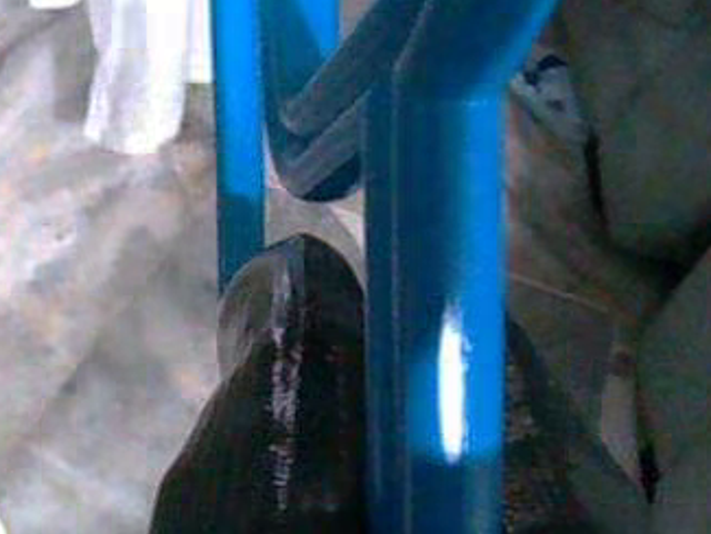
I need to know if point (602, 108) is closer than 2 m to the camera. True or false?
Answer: true
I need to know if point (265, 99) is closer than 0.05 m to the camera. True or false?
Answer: false
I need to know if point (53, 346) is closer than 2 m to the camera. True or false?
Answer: true
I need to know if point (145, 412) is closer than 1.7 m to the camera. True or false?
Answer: true
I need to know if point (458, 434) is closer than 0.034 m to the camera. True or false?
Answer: false
